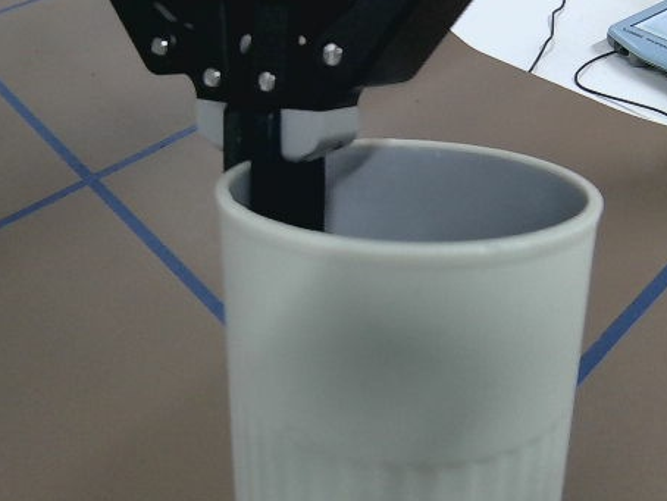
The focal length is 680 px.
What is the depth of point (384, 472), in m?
0.140
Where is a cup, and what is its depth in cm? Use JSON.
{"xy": [404, 338], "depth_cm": 13.3}
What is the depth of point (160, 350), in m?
0.444
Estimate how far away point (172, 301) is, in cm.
47.7
